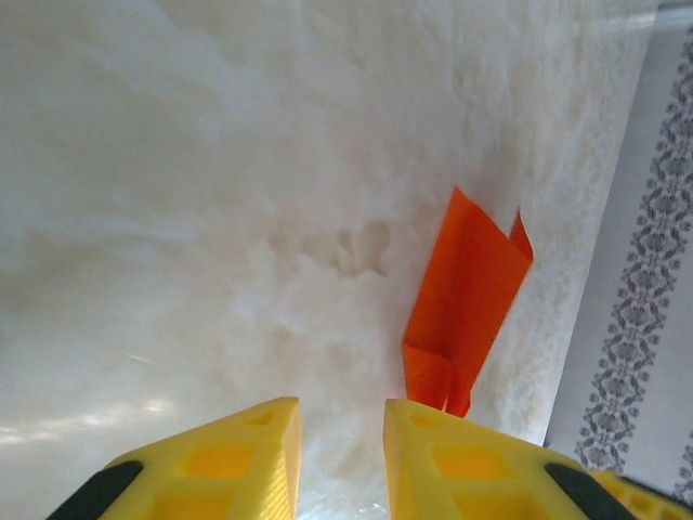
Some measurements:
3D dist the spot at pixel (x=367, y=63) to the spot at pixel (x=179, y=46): 80mm
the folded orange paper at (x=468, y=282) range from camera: 261mm
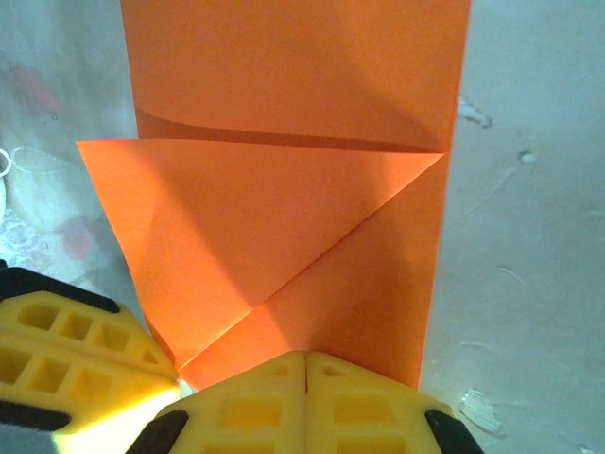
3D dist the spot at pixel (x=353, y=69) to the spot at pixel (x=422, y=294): 42mm
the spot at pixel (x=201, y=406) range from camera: 65mm
